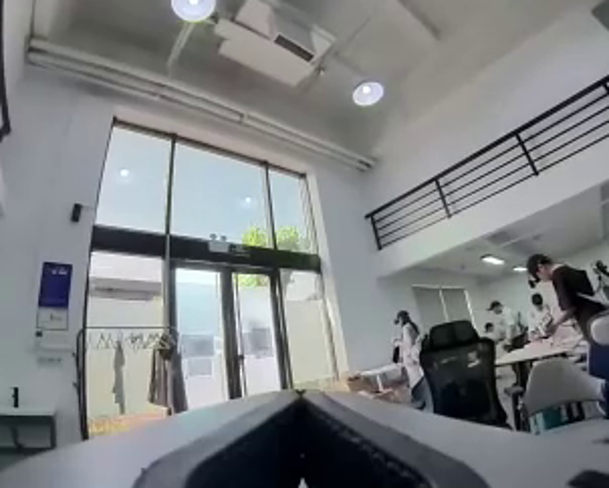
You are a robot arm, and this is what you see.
From the lens, the spot at (374, 220) is about nineteen feet away.
In camera coordinates, the spot at (533, 1) has a depth of eleven feet.
As for the spot at (119, 247) and the spot at (285, 301), the farther away is the spot at (285, 301).
The spot at (192, 196) sits thirteen feet from the camera.
Looking through the camera, the spot at (126, 257) is about ten feet away.
The 3D distance between the spot at (119, 247) and the spot at (285, 301) comes to seven feet.
The real-world distance between the spot at (374, 220) and the spot at (192, 196) is approximately eleven feet.
